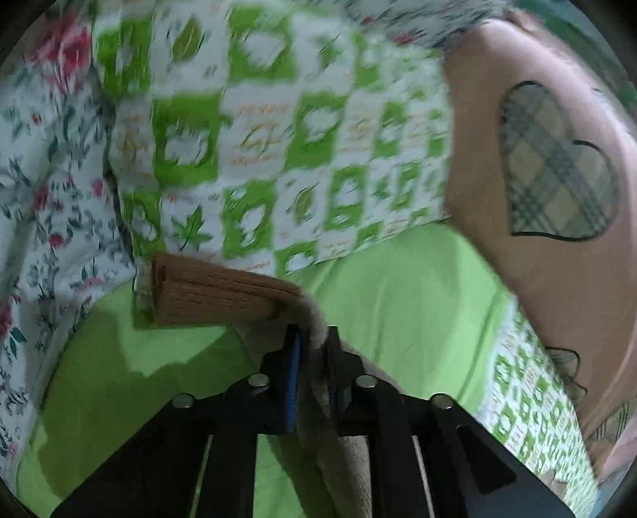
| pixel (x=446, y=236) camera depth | 31.7 cm |
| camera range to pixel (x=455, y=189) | 32.0 cm |
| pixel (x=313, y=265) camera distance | 22.0 cm |
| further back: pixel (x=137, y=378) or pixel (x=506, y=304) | pixel (x=506, y=304) |
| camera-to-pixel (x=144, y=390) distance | 10.7 cm |
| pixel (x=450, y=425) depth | 5.3 cm |
